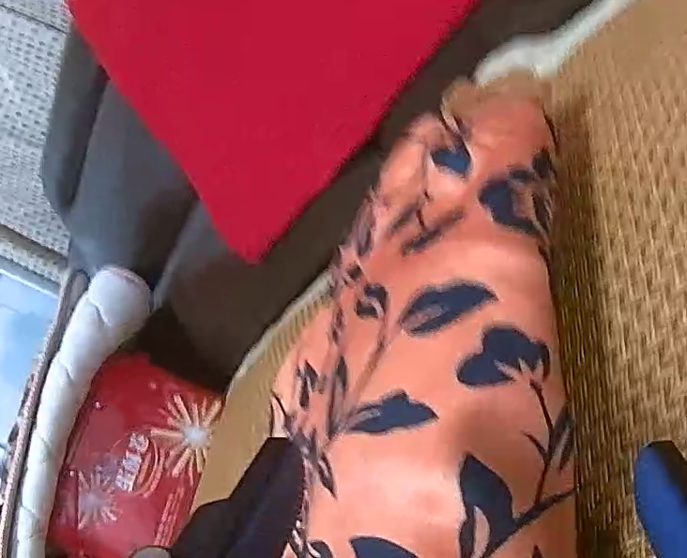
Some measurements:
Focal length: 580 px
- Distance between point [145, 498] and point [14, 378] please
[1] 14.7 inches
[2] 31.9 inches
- 2
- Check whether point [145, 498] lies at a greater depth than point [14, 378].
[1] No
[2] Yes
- 1
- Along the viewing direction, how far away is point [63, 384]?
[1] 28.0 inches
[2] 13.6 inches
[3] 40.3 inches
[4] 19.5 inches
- 1
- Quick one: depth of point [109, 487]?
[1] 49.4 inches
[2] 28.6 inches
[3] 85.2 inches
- 2
